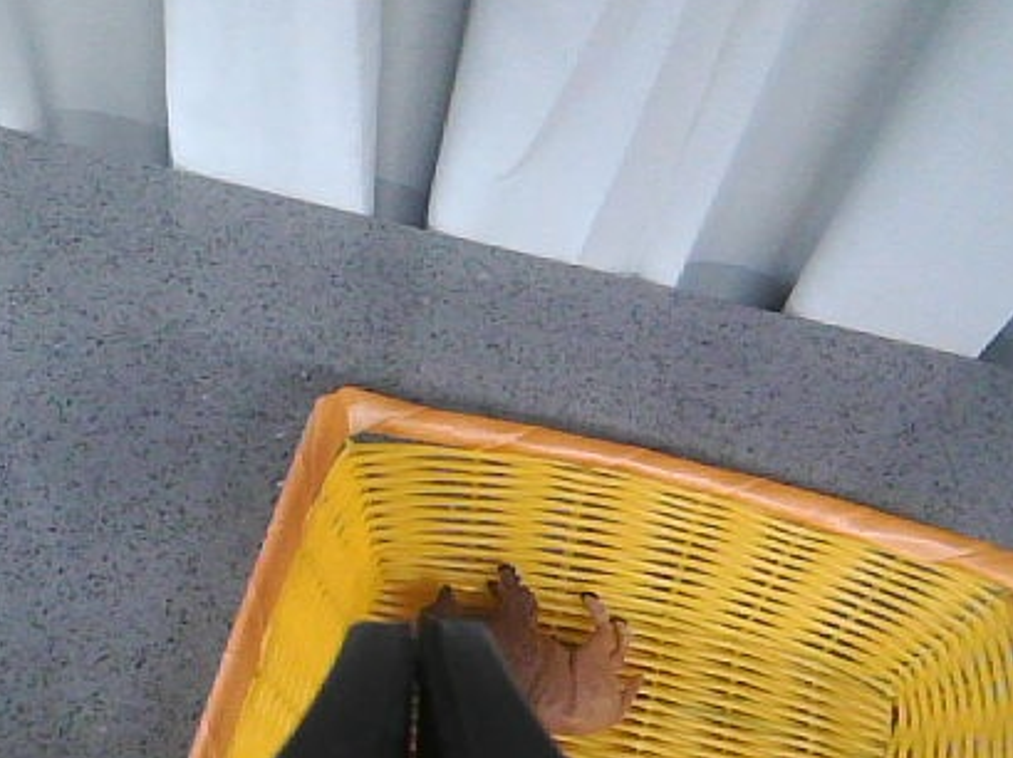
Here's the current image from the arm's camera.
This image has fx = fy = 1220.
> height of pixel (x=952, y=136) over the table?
It's 0.13 m up.
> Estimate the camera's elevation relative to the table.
The camera is at 0.45 m.
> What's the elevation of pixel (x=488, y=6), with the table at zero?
It's 0.13 m up.
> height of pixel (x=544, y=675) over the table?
It's 0.03 m up.
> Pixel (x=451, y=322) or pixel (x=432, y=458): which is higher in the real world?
It's pixel (x=432, y=458).
